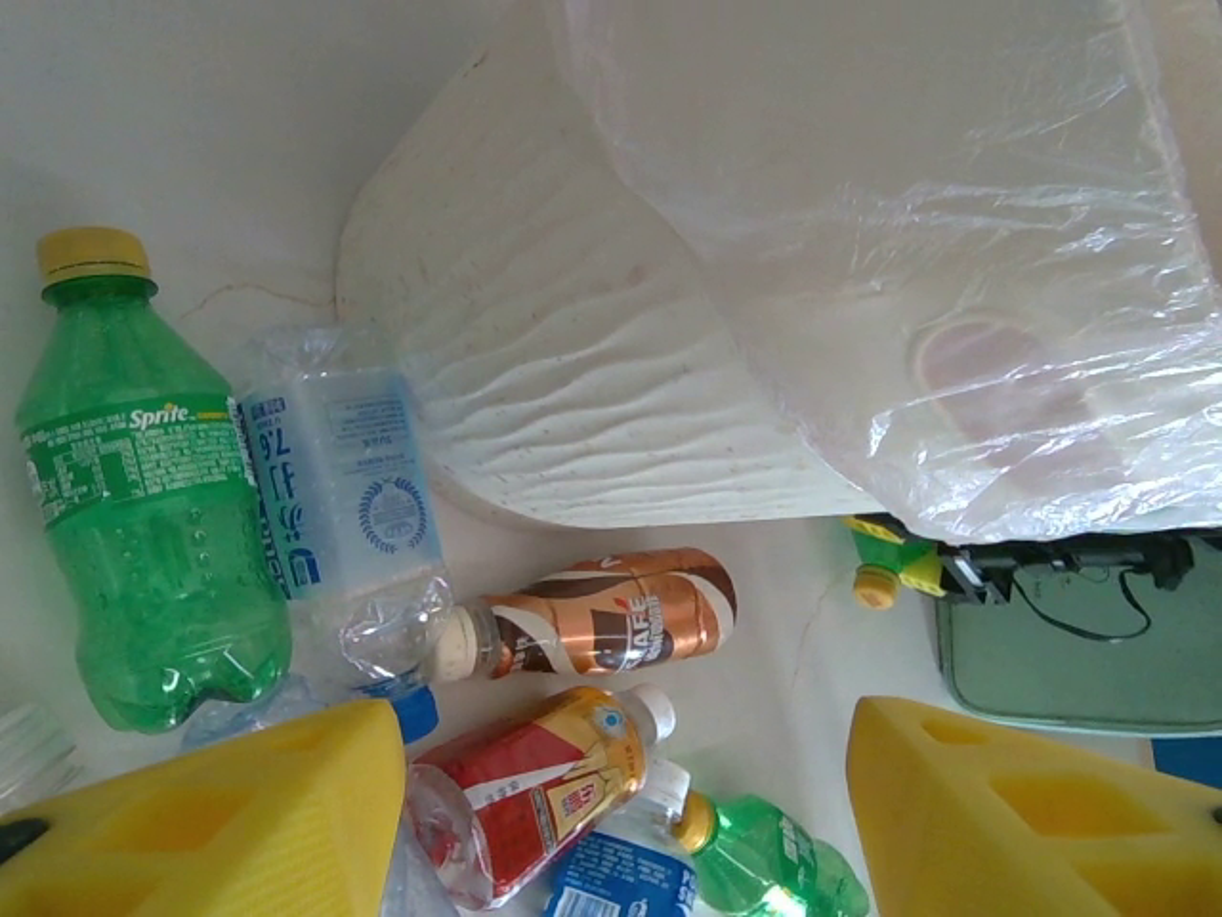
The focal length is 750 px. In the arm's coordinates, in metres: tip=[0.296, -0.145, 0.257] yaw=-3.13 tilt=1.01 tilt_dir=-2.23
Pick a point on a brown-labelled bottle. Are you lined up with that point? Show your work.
Brown-labelled bottle: pixel (611, 616)
Spot straight below the gripper: (182, 702)
Error right in the picture ≈ 0.177 m
Error up in the picture ≈ 0.033 m
Picture right, in the arm's axes = (cos(yaw), sin(yaw)) = (cos(-3.13), sin(-3.13)) = (-1.000, -0.012)
Picture up, in the arm's axes = (-sin(yaw), cos(yaw)) = (0.012, -1.000)
Move = error right × picture right + error up × picture up = 0.177 × (-1.000, -0.012) + 0.033 × (0.012, -1.000) = (-0.177, -0.035) m
Target = tip + move = (0.296, -0.145) + (-0.177, -0.035) = (0.119, -0.180) m
Length of the move = √((-0.177)² + (-0.035)²) = 0.180 m
Lined up (within 0.02 m)? 0.180 ≥ 0.02, so no
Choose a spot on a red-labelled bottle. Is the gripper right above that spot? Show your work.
Red-labelled bottle: pixel (527, 784)
Spot straight below the gripper: (182, 702)
Error right in the picture ≈ 0.129 m
Error up in the picture ≈ -0.035 m
Picture right, in the arm's axes = (cos(yaw), sin(yaw)) = (cos(-3.13), sin(-3.13)) = (-1.000, -0.012)
Picture up, in the arm's axes = (-sin(yaw), cos(yaw)) = (0.012, -1.000)
Move = error right × picture right + error up × picture up = 0.129 × (-1.000, -0.012) + (-0.035) × (0.012, -1.000) = (-0.129, 0.033) m
Target = tip + move = (0.296, -0.145) + (-0.129, 0.033) = (0.167, -0.112) m
Length of the move = √((-0.129)² + 0.033²) = 0.133 m
Lined up (within 0.02 m)? 0.133 ≥ 0.02, so no
